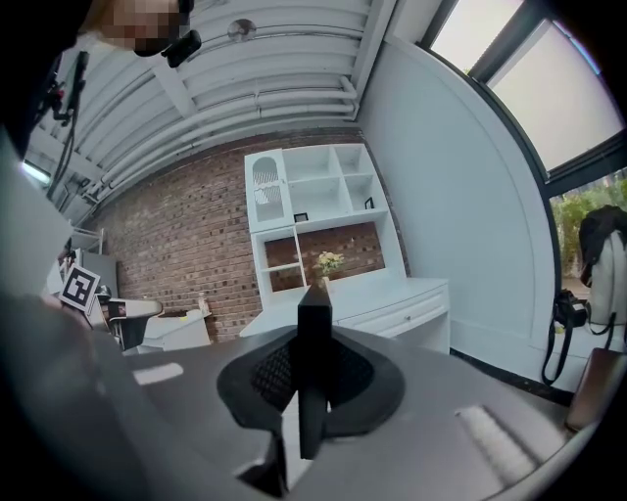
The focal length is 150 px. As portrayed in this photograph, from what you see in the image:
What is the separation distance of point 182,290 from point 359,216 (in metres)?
1.675

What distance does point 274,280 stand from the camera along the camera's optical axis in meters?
1.176

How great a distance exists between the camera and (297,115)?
4.074ft

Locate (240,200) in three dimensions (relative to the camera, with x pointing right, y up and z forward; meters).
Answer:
(-0.680, 0.468, 1.242)

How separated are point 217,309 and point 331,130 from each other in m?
2.228

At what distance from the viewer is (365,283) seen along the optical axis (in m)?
1.115

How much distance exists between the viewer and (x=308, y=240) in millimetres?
1245

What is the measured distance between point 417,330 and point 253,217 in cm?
116.1

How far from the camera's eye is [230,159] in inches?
50.94

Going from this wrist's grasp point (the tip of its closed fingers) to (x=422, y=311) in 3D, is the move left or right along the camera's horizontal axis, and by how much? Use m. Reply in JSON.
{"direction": "right", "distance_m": 0.510}

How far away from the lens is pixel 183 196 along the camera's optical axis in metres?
1.199

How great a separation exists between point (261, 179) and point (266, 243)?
1.672ft

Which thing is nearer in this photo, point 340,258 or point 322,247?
point 340,258

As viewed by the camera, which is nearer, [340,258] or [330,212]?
[340,258]

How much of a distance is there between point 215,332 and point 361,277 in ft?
4.462

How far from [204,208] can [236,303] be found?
947 millimetres

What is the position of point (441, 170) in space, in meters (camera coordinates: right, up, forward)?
(0.862, 0.543, 0.742)

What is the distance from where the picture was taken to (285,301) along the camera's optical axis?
3.308 feet

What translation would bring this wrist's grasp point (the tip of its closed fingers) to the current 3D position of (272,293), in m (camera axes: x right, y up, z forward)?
(-0.303, -0.267, 0.956)

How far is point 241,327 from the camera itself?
1.100m

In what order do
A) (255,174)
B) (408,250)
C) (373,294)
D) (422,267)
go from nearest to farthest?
(373,294) → (255,174) → (422,267) → (408,250)

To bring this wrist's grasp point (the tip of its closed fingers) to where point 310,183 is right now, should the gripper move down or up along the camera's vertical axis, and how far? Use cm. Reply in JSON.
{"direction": "up", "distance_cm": 54.8}

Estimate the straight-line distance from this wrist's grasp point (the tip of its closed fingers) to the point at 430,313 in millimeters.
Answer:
767

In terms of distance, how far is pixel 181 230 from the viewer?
1.156m

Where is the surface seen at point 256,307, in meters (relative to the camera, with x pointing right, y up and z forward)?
(-0.482, -0.477, 1.136)

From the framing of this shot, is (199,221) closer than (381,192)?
No

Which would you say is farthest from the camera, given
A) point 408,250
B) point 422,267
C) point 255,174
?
point 408,250
